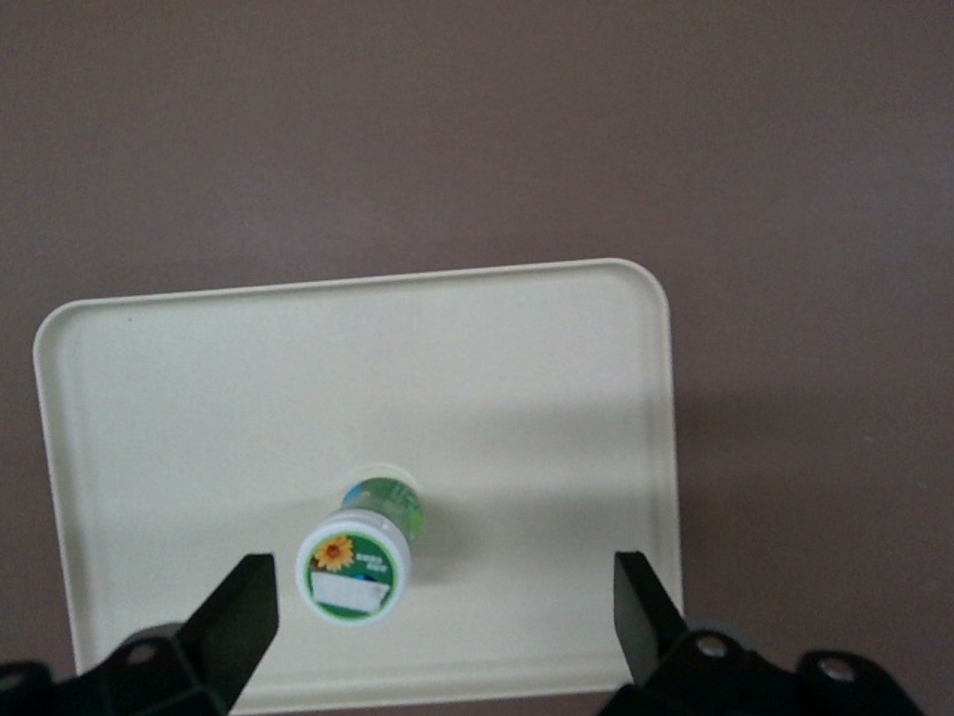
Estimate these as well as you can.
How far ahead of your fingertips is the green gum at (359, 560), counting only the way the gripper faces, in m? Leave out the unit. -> 0.11
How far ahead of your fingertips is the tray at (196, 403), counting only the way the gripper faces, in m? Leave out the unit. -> 0.20
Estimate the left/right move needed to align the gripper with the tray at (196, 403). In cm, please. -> left: 17
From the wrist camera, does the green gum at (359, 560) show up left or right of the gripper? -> left
